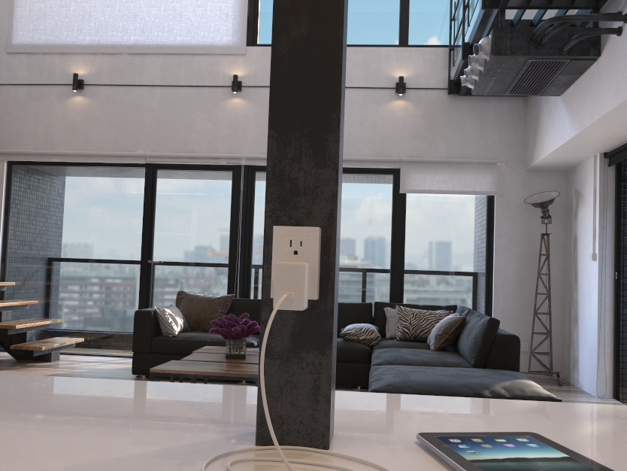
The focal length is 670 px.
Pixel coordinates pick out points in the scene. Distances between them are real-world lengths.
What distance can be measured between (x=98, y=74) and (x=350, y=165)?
9.43 ft

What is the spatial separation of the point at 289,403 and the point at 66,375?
5.36 m

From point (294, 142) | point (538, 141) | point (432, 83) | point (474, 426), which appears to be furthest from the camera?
point (432, 83)

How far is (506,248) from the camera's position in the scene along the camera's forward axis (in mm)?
6636

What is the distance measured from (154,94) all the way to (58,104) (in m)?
1.06

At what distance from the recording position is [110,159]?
7061 millimetres

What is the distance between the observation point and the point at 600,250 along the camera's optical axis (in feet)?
18.4

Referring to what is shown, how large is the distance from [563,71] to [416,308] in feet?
8.18

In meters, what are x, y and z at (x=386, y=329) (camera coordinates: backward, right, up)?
(-6.04, 0.66, -0.86)

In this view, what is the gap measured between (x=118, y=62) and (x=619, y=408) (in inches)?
268

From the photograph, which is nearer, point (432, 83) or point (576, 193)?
point (576, 193)

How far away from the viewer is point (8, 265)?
7.18 meters

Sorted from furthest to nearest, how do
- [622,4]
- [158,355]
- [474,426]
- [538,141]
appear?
[538,141]
[158,355]
[622,4]
[474,426]

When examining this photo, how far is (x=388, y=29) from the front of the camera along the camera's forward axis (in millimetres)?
6951

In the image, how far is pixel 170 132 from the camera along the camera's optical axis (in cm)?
703

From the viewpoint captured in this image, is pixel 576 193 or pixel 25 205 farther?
pixel 25 205

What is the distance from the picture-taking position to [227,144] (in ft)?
22.9

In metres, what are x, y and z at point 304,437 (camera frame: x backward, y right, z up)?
(-0.89, -0.01, -0.27)

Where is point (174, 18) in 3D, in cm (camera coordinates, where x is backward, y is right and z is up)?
(-710, -147, 230)

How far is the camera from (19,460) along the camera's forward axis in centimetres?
79

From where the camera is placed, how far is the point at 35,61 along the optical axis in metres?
7.23

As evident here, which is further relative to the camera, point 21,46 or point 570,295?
point 21,46

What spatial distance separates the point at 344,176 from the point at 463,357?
2.62 meters
